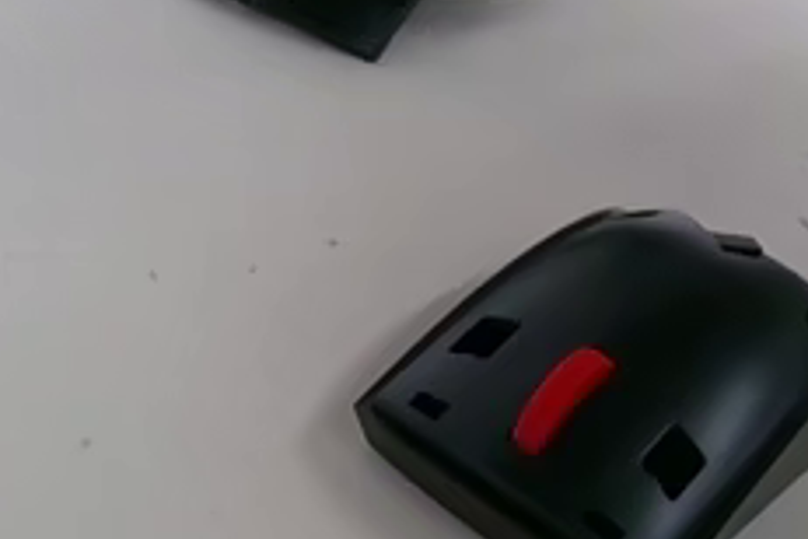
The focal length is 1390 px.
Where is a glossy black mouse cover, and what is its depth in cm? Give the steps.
Pixel: (648, 376)
Opposite edges: (509, 270), (741, 527)
Size in pixels = sqrt((741 - 509)**2 + (527 - 270)**2) = 346 px
Actual size ~ 5.5 cm
Depth = focal length * actual size / size in pixels = 1390 * 5.5 / 346 = 22.1 cm
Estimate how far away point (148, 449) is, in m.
0.202
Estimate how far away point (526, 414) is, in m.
0.201
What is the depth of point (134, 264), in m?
0.234
